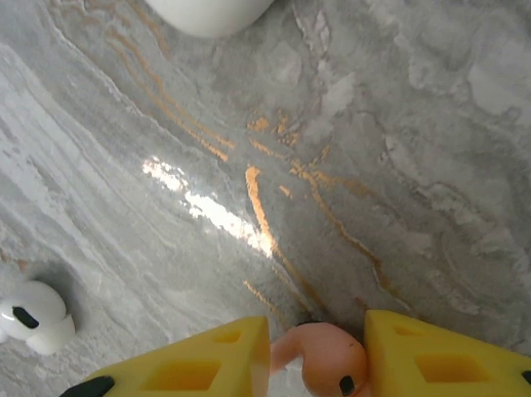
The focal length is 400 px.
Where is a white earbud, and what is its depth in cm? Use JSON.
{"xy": [29, 318], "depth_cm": 11.0}
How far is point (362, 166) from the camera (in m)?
0.087
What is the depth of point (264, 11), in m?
0.087
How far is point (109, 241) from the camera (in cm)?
11.2
